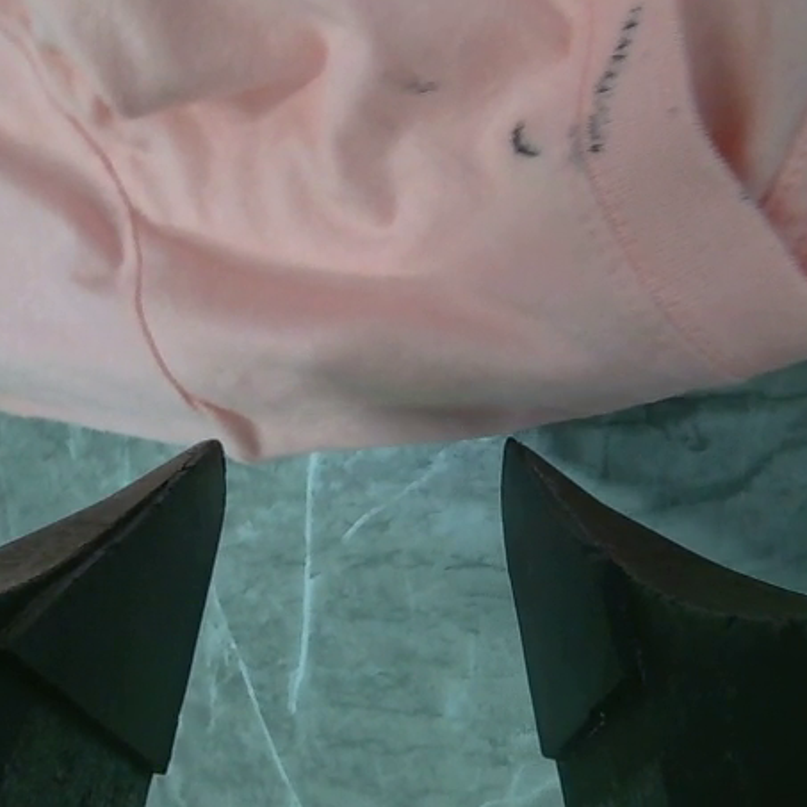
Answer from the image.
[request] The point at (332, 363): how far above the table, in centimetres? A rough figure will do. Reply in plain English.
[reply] Its height is 2cm.
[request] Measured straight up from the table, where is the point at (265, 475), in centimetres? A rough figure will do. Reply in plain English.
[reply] Its height is 0cm.
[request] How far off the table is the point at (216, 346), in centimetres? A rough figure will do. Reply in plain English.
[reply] It's 2cm up.
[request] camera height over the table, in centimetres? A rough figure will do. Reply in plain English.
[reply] It's 14cm up.
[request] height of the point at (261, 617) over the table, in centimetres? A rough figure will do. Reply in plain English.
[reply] Its height is 0cm.
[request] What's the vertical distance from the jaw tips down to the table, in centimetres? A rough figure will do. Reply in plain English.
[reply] I'd estimate 3cm.
